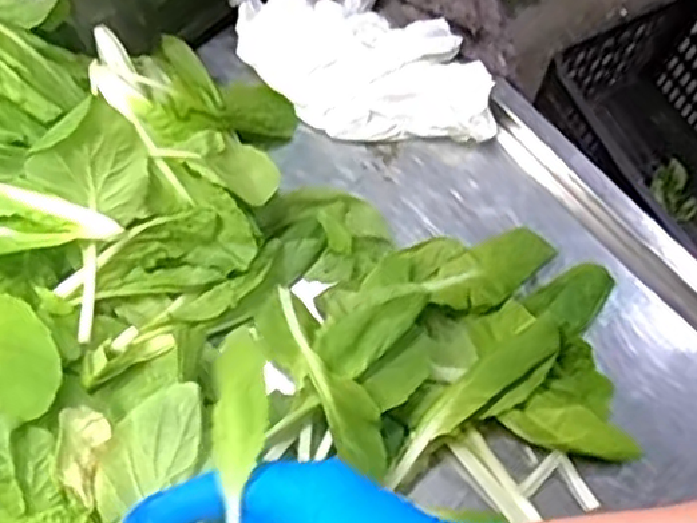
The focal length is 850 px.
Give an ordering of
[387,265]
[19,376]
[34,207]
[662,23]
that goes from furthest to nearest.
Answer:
[662,23]
[387,265]
[34,207]
[19,376]

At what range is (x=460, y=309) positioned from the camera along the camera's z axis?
0.594 m

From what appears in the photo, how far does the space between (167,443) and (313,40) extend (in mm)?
342

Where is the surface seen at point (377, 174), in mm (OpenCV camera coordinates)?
(23, -68, 666)

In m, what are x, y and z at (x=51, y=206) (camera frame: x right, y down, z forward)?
(-0.193, -0.036, 0.550)

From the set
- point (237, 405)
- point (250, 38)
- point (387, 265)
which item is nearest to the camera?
point (237, 405)

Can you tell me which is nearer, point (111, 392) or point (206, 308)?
point (111, 392)

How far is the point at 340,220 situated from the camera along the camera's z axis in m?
0.632

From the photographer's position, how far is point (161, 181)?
1.897 ft

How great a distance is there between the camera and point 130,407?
498mm

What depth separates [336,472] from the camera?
0.370 meters

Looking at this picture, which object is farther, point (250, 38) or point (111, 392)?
point (250, 38)

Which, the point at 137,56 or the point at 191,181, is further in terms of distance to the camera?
the point at 137,56

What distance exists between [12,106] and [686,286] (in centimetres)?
48.8

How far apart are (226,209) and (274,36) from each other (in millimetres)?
177

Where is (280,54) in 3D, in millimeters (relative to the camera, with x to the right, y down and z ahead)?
(-54, -164, 671)

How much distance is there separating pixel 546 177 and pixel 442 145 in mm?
86

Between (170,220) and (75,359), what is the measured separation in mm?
116

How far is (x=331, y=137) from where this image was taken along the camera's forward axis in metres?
0.670

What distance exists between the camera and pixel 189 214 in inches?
22.73

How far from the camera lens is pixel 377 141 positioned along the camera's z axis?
671 millimetres

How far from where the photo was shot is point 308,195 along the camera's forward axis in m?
0.636

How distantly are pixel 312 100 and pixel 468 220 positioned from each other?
0.154m
